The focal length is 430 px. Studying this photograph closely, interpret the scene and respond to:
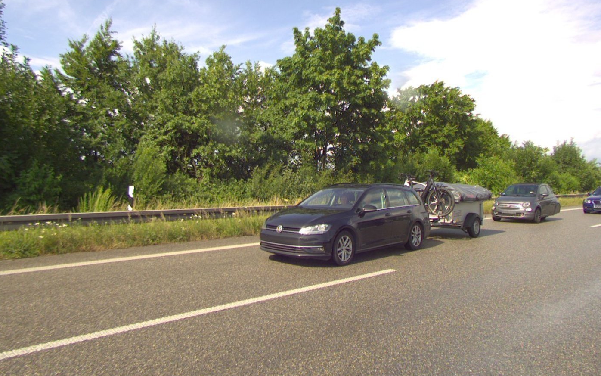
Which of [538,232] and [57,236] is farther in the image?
[538,232]

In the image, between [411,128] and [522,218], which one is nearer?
[522,218]

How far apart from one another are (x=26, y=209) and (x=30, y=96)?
3.19m

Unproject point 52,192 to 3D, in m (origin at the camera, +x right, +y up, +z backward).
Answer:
(-6.62, -0.11, -11.03)

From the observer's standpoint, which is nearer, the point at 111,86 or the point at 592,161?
the point at 111,86

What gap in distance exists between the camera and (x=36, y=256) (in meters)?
8.02

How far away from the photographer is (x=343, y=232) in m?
7.65

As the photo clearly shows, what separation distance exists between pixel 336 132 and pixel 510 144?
2668 cm

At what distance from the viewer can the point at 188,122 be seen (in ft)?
55.3

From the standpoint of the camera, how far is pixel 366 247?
815cm

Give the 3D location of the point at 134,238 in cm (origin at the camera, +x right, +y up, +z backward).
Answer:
(-385, -114, -972)

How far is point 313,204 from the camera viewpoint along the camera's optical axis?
8.69 m

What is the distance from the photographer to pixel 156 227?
10207mm

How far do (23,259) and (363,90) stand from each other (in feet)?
49.0

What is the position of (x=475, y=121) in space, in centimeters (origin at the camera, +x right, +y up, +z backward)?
(1616, 594, -4063)

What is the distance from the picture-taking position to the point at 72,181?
1343cm

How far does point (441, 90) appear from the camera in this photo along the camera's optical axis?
35392 mm

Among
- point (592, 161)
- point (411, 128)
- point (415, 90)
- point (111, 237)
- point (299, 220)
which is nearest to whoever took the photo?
point (299, 220)

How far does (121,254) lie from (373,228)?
4989 mm

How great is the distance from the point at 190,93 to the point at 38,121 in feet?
23.4

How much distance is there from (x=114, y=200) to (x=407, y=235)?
29.1 ft

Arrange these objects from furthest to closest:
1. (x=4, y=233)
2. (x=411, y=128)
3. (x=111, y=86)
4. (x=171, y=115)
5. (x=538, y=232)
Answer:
(x=411, y=128)
(x=111, y=86)
(x=171, y=115)
(x=538, y=232)
(x=4, y=233)

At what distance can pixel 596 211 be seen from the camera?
22.5 m
